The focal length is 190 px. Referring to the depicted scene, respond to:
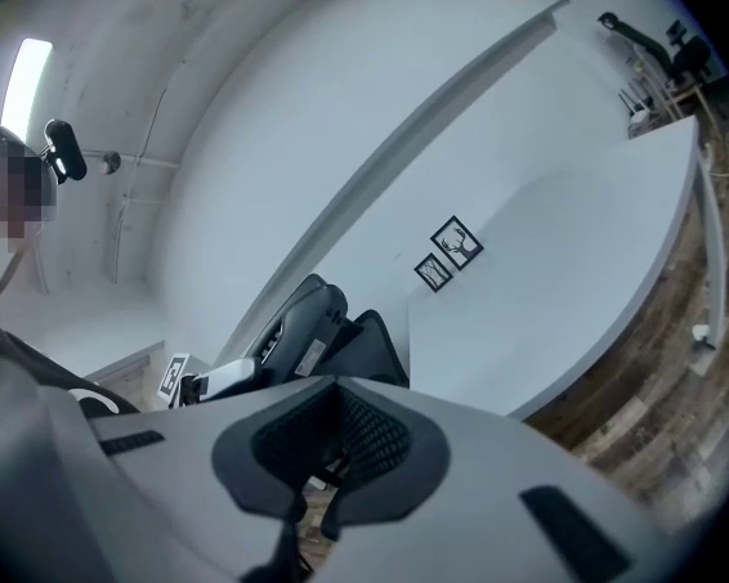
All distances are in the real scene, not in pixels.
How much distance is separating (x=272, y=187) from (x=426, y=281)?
1.04m

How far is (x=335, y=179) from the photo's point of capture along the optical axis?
94.8 cm

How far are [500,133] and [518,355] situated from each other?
1262 millimetres

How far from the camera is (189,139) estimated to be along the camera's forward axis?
3.366 ft

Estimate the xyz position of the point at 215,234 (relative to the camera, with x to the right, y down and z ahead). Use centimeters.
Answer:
(-111.6, -42.6, 119.5)

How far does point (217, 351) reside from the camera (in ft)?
5.01

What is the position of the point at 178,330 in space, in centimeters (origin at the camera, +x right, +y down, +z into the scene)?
(-209.2, 46.4, 163.6)

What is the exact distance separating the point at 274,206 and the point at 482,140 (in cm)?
128.3

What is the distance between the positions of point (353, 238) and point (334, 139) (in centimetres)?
58.3

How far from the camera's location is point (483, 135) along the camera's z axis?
839 millimetres

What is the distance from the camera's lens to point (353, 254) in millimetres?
1181

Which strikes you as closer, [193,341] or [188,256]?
[188,256]

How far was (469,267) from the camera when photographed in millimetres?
759

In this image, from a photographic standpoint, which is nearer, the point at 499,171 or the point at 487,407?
the point at 487,407

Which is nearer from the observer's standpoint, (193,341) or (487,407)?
(487,407)

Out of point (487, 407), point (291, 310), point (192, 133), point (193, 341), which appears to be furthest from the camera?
point (193, 341)

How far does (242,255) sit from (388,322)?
3.581ft

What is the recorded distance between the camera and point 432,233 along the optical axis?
1.06 meters

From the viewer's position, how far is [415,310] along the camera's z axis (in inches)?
34.58

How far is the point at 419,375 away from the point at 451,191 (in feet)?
3.23

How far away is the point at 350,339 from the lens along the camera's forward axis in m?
0.91

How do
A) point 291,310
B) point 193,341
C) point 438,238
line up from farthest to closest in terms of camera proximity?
point 193,341 → point 438,238 → point 291,310

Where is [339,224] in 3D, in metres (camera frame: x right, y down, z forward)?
(-0.151, -0.412, 1.148)
